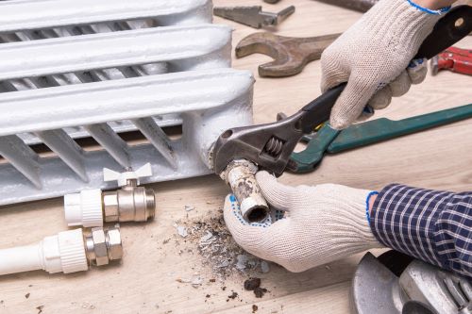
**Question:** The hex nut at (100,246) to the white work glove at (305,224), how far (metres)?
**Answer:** Best guess: 0.230 m.

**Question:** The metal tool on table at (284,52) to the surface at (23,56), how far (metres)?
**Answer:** Best guess: 0.440 m.

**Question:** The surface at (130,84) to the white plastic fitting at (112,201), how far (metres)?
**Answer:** Best guess: 0.140 m.

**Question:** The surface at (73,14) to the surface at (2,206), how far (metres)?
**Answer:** Best guess: 0.266 m.

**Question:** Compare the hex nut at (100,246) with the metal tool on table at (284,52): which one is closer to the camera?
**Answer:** The hex nut is nearer the lens.

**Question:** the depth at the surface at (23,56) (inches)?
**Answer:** 38.5 in, roughly.

